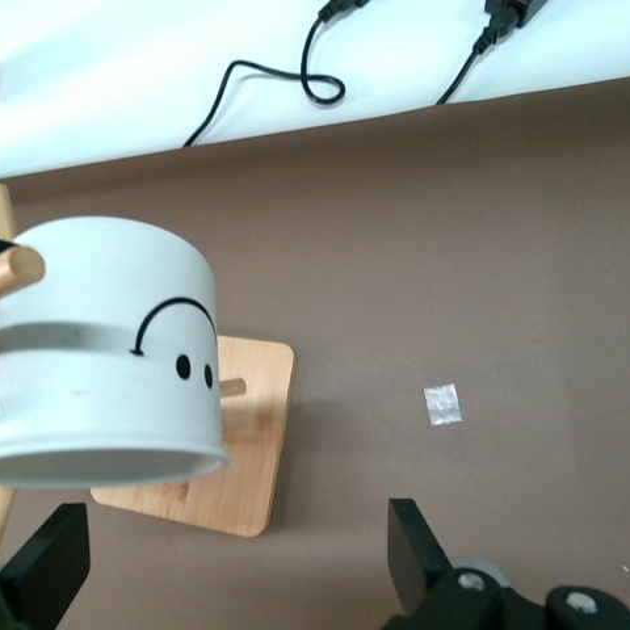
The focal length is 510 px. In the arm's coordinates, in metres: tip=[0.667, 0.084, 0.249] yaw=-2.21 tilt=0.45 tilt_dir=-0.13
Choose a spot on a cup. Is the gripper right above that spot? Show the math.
Cup: pixel (99, 383)
Spot straight below the gripper: (338, 489)
Gap right in the picture ≈ -0.036 m
Gap up in the picture ≈ 0.040 m
Picture right, in the arm's axes = (cos(yaw), sin(yaw)) = (cos(-2.21), sin(-2.21)) = (-0.597, -0.803)
Picture up, in the arm's axes = (-sin(yaw), cos(yaw)) = (0.803, -0.597)
Move = gap right × picture right + gap up × picture up = -0.036 × (-0.597, -0.803) + 0.040 × (0.803, -0.597) = (0.054, 0.005) m
Goal = tip + move = (0.667, 0.084) + (0.054, 0.005) = (0.721, 0.089) m
Distance to move = √(0.054² + 0.005²) = 0.054 m
Lined up (within 0.02 m)? 0.054 ≥ 0.02, so no
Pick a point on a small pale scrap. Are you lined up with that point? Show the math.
Small pale scrap: pixel (442, 399)
Spot straight below the gripper: (338, 489)
Gap right in the picture ≈ 0.088 m
Gap up in the picture ≈ 0.067 m
Picture right, in the arm's axes = (cos(yaw), sin(yaw)) = (cos(-2.21), sin(-2.21)) = (-0.597, -0.803)
Picture up, in the arm's axes = (-sin(yaw), cos(yaw)) = (0.803, -0.597)
Move = gap right × picture right + gap up × picture up = 0.088 × (-0.597, -0.803) + 0.067 × (0.803, -0.597) = (0.001, -0.111) m
Goal = tip + move = (0.667, 0.084) + (0.001, -0.111) = (0.668, -0.027) m
Distance to move = √(0.001² + (-0.111)²) = 0.111 m
Lined up (within 0.02 m)? 0.111 ≥ 0.02, so no
